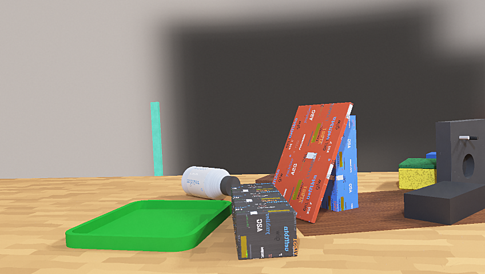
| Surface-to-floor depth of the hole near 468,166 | 1 cm |
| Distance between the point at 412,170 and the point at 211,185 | 31 cm |
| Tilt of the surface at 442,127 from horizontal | 90 deg |
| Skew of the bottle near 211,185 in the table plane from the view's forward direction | 43 deg |
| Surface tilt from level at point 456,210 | 90 deg |
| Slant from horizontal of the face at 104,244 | 90 deg |
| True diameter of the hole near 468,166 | 4 cm |
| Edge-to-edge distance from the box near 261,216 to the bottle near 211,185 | 8 cm |
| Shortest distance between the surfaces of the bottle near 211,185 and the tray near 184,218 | 4 cm |
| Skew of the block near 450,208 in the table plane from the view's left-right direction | 41 deg |
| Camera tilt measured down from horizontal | 3 deg |
